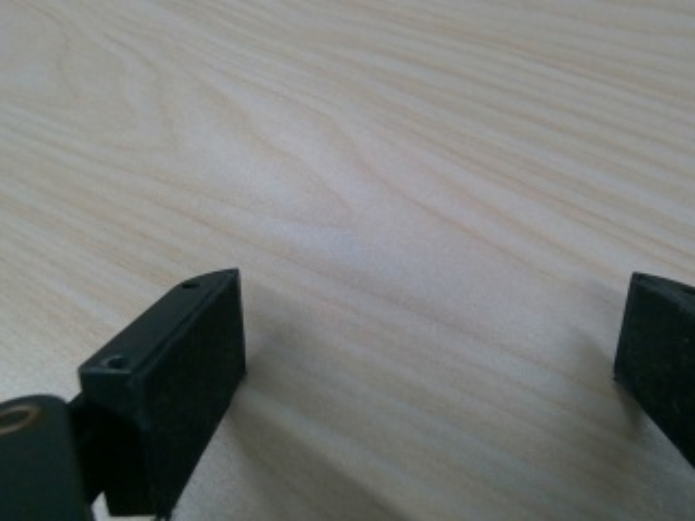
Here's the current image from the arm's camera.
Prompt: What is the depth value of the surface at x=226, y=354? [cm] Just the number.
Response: 8.2

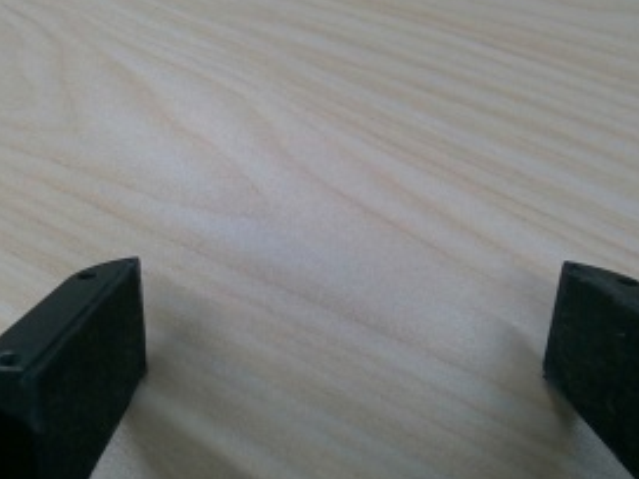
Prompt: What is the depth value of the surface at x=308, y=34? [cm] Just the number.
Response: 15.0

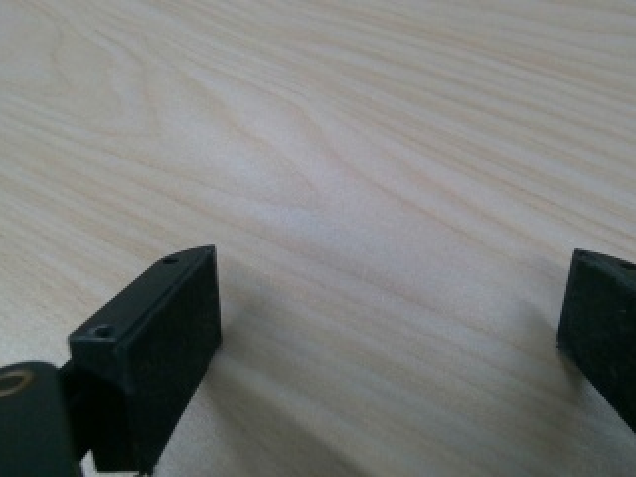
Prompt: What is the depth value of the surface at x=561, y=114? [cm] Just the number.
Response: 13.1

